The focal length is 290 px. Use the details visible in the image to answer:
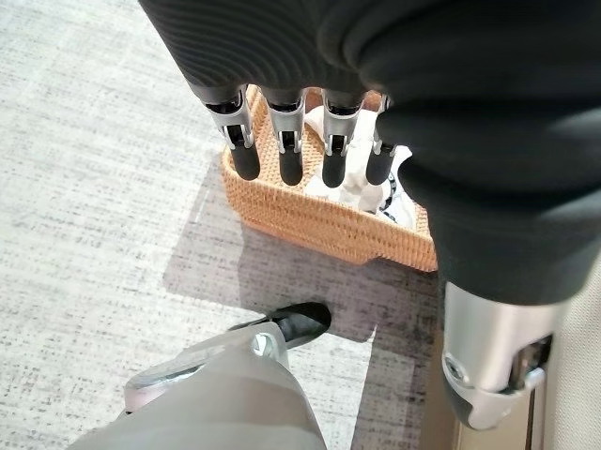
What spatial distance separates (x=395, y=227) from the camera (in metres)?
0.367

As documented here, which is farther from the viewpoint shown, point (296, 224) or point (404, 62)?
point (296, 224)

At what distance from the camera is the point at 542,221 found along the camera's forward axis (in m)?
0.047

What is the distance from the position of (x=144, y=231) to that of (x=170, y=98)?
287 mm

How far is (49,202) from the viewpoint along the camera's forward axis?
0.503m

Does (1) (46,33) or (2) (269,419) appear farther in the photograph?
(1) (46,33)

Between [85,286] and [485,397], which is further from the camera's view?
[85,286]

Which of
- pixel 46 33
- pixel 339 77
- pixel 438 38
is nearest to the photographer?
pixel 438 38

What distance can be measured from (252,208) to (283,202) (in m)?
0.062

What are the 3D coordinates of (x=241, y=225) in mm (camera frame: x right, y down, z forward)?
(-123, -30, 557)

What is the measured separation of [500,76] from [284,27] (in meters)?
0.047

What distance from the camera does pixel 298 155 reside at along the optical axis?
6.94 inches

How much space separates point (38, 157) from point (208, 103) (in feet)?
1.974

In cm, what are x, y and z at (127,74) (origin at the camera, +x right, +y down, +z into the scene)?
(-36.5, -34.1, 60.0)

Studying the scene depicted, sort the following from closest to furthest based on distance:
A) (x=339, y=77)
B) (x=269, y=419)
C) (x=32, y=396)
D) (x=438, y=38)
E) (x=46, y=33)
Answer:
(x=438, y=38)
(x=339, y=77)
(x=269, y=419)
(x=32, y=396)
(x=46, y=33)

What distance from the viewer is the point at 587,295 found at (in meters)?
0.330

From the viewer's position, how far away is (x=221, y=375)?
200 mm

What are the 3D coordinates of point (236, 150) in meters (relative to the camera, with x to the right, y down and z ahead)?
(-0.037, -0.048, 0.156)

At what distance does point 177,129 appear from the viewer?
0.586 meters

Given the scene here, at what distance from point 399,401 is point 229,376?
1.443 feet

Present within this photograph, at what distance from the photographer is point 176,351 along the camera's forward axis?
47.9 cm

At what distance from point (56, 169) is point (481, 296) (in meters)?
0.678

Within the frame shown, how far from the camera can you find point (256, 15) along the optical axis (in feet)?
0.208
